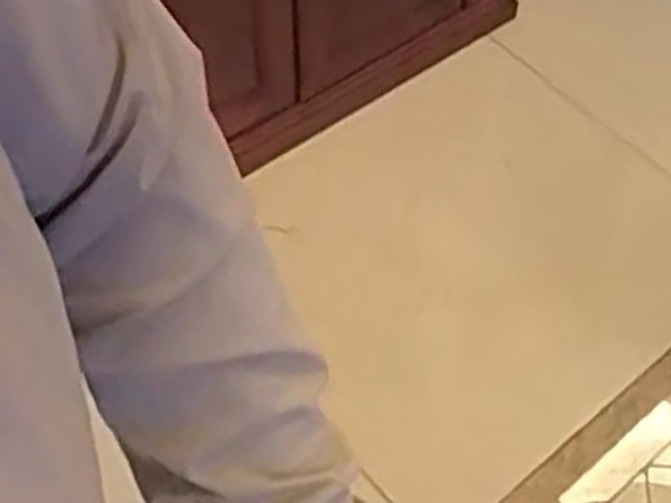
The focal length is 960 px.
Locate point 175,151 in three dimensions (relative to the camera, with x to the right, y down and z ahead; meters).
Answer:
(-0.049, -0.031, 0.304)

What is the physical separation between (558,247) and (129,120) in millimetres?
1505

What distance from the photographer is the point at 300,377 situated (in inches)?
13.81

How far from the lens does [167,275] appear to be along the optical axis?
1.021 feet

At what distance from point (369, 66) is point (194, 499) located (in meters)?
1.628

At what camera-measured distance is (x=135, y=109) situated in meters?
0.285

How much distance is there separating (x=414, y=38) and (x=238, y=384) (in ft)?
5.291

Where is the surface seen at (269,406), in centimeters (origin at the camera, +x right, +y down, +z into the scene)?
(-2.2, 5.3, 33.4)

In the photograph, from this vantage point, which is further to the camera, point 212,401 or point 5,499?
point 212,401

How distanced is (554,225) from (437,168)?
0.239 m

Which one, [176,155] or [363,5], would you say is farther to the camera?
[363,5]

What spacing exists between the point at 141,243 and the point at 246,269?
0.036 m

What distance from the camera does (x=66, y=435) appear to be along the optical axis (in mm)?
228

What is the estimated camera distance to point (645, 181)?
69.52 inches

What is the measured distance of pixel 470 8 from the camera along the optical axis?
1.776 metres

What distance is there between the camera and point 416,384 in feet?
4.908

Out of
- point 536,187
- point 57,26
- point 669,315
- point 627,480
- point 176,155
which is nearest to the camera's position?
point 57,26

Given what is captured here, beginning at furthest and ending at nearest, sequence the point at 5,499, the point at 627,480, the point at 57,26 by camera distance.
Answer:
1. the point at 627,480
2. the point at 57,26
3. the point at 5,499

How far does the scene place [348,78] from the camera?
6.318 feet

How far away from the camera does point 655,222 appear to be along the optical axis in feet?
5.665

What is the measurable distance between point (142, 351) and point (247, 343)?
0.034 m

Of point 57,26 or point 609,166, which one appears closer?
point 57,26

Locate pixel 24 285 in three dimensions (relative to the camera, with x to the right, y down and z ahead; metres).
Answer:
(-0.071, 0.008, 0.227)
